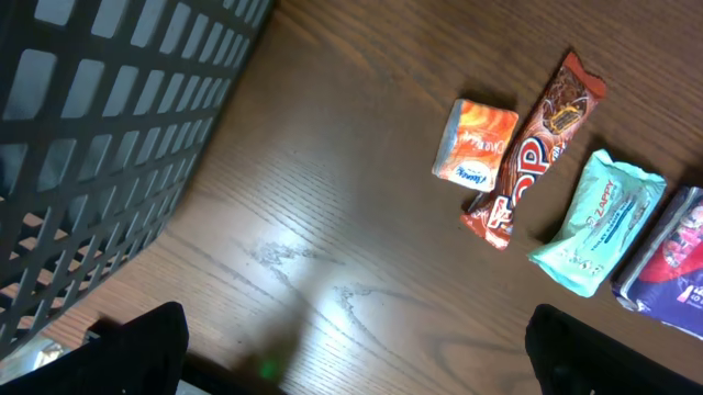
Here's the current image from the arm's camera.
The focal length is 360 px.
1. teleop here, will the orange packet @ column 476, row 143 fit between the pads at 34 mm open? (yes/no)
no
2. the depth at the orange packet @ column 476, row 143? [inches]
12 in
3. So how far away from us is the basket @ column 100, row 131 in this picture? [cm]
17 cm
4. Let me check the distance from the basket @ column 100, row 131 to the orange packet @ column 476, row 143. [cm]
27 cm
